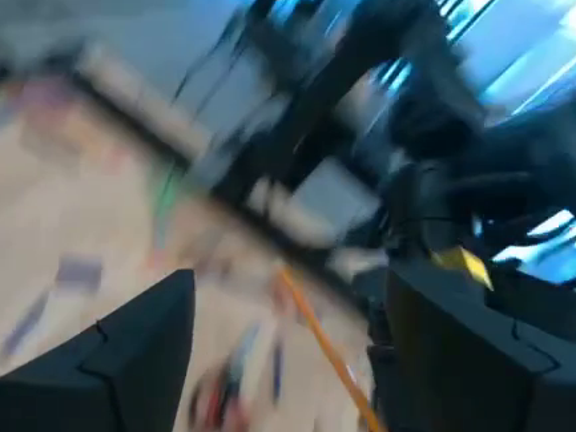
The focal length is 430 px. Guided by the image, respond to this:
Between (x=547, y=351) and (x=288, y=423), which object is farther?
(x=288, y=423)

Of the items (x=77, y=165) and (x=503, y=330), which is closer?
(x=503, y=330)

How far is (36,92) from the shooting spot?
2.147 feet

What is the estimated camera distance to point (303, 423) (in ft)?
1.826

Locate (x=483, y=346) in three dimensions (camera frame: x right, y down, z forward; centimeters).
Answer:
(3.1, 2.1, 7.1)

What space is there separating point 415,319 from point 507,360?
0.090 feet

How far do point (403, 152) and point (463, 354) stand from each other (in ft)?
0.920

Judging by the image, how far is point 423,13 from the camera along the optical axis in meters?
0.456

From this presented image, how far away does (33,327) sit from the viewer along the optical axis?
16.43 inches

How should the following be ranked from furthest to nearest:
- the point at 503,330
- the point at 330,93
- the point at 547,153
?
the point at 330,93 → the point at 547,153 → the point at 503,330

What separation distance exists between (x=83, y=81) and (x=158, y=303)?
78.7 centimetres

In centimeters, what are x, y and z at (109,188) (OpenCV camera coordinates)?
(-26.4, -4.1, 61.7)

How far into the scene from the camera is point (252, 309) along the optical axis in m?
0.639

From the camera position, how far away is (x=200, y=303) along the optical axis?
22.84 inches

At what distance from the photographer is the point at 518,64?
118.53 inches

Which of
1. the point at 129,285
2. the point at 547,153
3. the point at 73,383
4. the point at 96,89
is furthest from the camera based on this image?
the point at 96,89

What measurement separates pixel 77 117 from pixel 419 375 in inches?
28.33

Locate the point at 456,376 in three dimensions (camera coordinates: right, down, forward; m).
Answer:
(0.030, 0.029, 0.079)

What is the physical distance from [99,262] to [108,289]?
39 millimetres

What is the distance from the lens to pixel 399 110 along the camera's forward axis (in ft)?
1.173

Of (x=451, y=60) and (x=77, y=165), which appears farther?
(x=77, y=165)

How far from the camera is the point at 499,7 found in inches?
112.68

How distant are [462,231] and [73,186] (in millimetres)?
504
